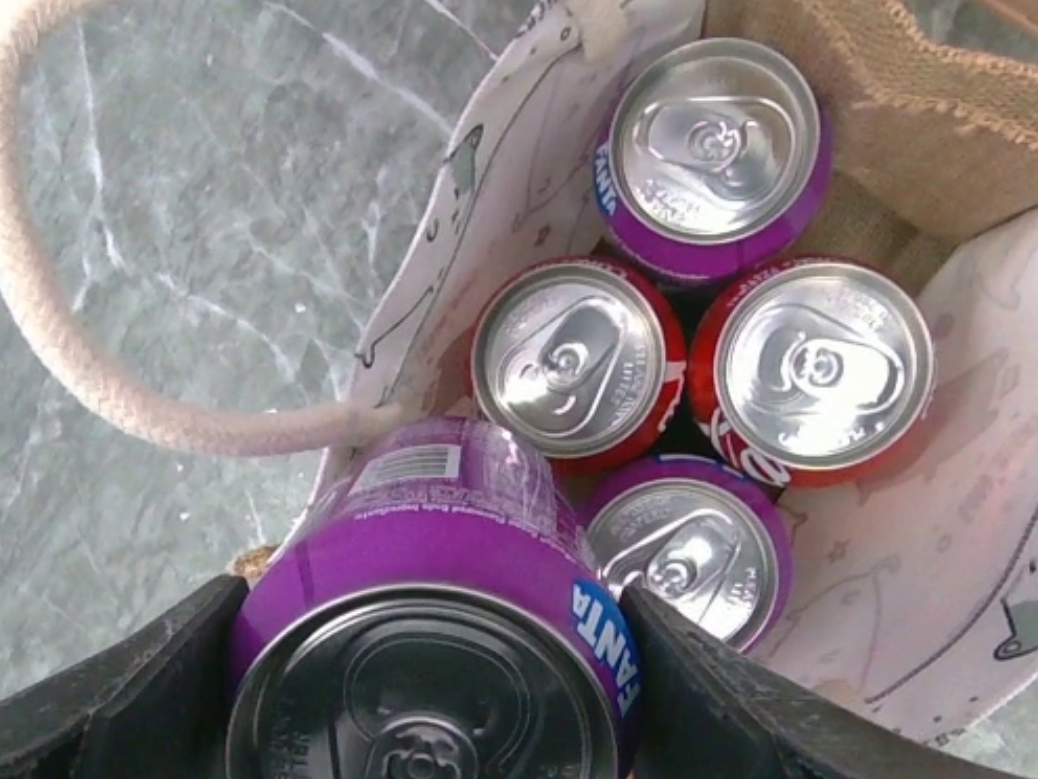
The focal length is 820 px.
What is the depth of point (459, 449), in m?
0.154
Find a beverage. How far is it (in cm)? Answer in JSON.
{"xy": [578, 363], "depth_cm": 22.8}
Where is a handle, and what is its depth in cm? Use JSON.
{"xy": [11, 24], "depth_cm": 12.8}
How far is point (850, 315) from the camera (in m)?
0.211
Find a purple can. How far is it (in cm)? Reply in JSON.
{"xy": [712, 156], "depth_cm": 21.6}
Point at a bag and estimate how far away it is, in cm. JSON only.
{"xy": [951, 574], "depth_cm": 22.1}
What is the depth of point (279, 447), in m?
0.184
